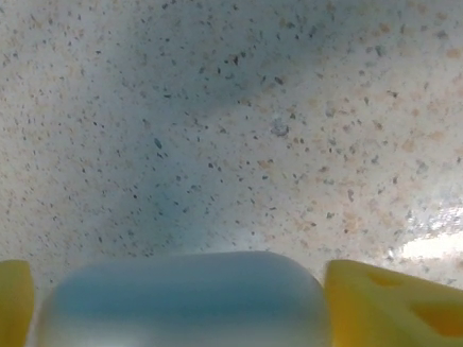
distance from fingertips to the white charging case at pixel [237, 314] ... 2 cm
